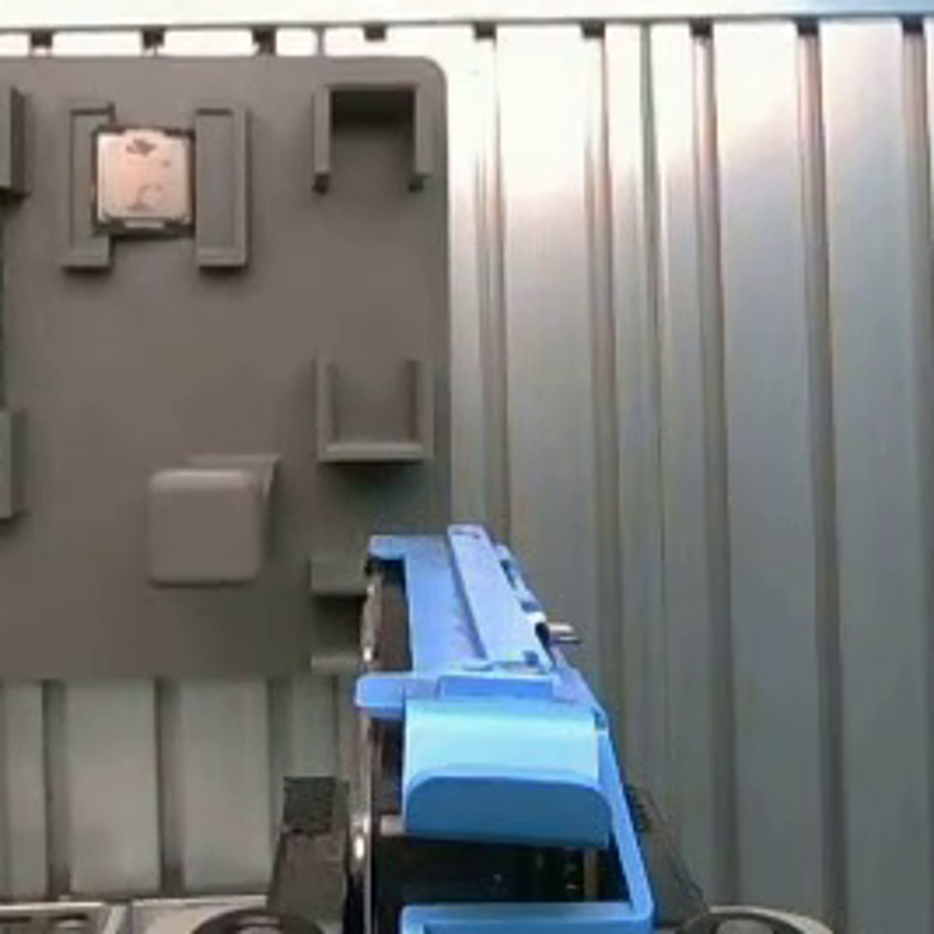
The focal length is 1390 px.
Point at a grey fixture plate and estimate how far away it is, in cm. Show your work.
Pixel: (152, 400)
Endpoints: (150, 57), (150, 673)
Apparent span = 673 - 57 = 616 px
True span ≈ 21.7 cm
Depth = focal length × true span / apparent span = 1390 × 21.7 / 616 = 49.0 cm
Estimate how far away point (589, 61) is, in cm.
50.9
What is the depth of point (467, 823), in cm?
12.0
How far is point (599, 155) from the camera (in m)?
0.507
